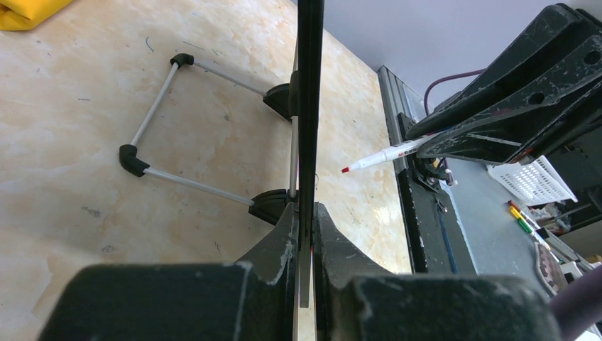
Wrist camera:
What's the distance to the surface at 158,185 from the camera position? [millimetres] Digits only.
222

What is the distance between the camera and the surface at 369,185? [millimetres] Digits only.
410

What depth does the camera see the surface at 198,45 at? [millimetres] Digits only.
347

